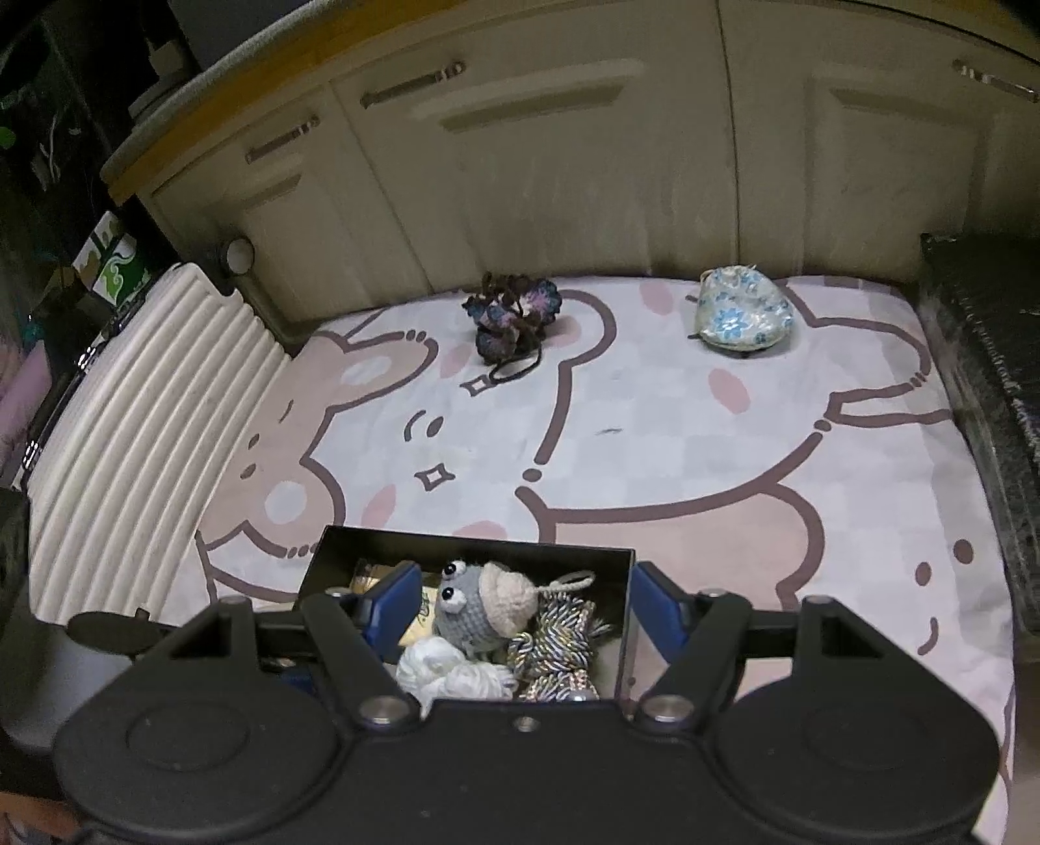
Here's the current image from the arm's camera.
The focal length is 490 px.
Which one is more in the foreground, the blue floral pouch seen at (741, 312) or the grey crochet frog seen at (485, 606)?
The grey crochet frog

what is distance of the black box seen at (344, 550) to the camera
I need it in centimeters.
Roughly 29.9 cm

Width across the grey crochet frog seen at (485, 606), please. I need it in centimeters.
Roughly 5.0 cm

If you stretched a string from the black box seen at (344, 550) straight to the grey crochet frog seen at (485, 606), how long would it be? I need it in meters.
Roughly 0.117 m

